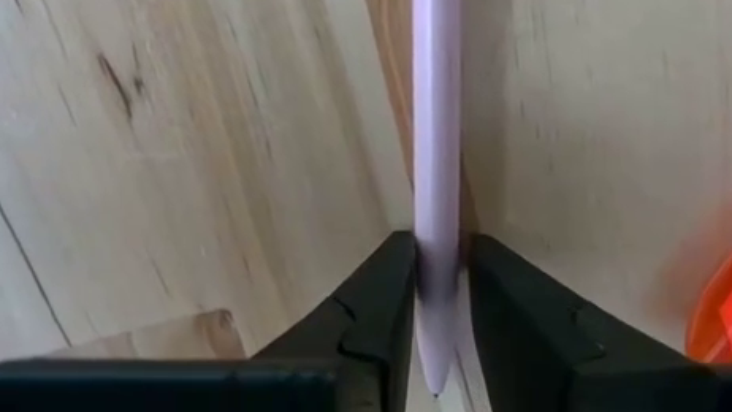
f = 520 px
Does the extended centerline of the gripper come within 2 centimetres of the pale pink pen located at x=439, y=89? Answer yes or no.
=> no
